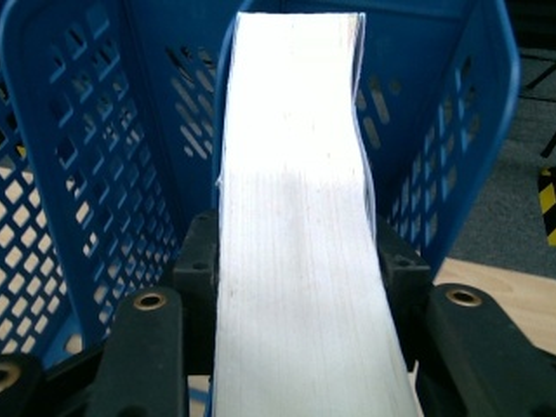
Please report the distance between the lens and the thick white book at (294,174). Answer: Around 9.2 centimeters.
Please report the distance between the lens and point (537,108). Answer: Around 159.2 centimeters.
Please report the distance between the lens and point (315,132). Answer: Around 9.7 centimeters.
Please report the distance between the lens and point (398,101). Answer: Around 20.0 centimeters.
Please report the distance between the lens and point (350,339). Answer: Around 7.3 centimeters.
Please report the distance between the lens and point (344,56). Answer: Around 11.2 centimeters.
